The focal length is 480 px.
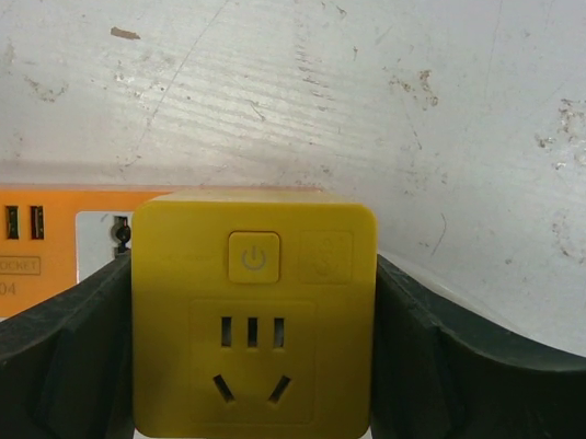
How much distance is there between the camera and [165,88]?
0.194m

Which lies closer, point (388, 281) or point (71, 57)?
point (388, 281)

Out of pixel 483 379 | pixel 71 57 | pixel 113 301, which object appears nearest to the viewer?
pixel 483 379

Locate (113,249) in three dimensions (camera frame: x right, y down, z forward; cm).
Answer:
(-6.6, 1.1, 17.0)

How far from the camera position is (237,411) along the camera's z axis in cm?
11.4

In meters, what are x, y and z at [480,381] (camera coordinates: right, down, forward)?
(0.024, 0.021, 0.064)

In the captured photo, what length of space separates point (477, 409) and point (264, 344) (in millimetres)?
56

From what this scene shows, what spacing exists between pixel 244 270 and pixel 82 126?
12.7 centimetres

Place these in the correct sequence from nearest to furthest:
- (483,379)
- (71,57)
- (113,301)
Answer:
(483,379) → (113,301) → (71,57)

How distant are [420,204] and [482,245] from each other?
32 millimetres

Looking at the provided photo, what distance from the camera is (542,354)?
7.4 cm

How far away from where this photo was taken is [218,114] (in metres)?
0.196

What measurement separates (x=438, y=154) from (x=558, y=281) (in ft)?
0.245

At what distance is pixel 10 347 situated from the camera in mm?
72

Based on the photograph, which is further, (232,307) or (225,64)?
(225,64)

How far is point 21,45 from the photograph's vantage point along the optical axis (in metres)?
0.190

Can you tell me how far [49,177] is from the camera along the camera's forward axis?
0.646 ft

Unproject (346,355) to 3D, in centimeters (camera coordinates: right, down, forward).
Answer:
(1.2, 3.2, 11.4)

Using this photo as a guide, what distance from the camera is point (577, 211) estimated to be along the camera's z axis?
0.206m

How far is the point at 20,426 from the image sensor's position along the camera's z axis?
66mm

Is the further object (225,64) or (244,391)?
(225,64)

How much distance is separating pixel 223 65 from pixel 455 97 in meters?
0.097

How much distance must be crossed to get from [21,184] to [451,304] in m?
0.179
